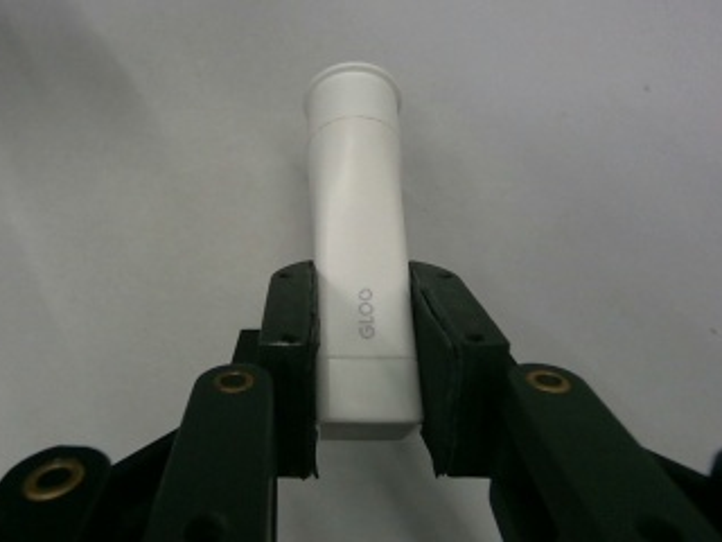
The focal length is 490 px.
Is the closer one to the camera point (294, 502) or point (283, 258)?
point (294, 502)

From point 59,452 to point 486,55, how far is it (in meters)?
0.176

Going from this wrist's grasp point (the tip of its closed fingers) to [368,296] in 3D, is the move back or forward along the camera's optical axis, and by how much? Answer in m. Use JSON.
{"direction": "back", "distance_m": 0.032}

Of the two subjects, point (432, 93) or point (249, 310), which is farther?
point (432, 93)

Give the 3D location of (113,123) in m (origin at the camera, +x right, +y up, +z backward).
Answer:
(-0.087, 0.052, -0.164)

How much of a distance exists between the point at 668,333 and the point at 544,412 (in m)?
0.089

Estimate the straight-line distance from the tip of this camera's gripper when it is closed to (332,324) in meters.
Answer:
0.034

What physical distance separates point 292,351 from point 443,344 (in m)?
0.022

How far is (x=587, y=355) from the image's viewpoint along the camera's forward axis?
0.424ft

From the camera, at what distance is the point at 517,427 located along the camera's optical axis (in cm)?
6.4

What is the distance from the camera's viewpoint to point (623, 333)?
132 mm

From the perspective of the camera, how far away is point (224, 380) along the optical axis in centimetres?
6.7

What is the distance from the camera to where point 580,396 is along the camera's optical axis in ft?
0.219

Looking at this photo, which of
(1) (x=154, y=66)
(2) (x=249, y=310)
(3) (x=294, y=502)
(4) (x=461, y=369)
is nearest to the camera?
(4) (x=461, y=369)

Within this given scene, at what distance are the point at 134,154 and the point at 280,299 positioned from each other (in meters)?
0.109

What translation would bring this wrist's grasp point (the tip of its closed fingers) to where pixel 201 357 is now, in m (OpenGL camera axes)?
(-0.041, -0.017, -0.014)

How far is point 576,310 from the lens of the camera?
13.5 centimetres

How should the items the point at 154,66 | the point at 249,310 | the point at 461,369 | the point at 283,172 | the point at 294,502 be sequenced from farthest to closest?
the point at 154,66 → the point at 283,172 → the point at 249,310 → the point at 294,502 → the point at 461,369

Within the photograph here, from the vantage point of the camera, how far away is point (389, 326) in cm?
8.0

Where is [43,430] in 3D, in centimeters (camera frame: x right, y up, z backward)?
(-8.1, -4.1, -11.7)

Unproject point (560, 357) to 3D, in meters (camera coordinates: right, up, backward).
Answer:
(0.050, -0.022, -0.129)

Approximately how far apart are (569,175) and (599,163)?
0.010 meters

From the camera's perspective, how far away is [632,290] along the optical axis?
0.138 meters

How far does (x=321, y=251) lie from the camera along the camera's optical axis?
0.281 feet

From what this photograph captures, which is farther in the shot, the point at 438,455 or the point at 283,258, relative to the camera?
the point at 283,258

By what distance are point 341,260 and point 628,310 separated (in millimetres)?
90

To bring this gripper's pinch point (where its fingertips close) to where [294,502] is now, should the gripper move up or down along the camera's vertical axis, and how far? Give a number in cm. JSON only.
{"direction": "down", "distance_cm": 4.7}
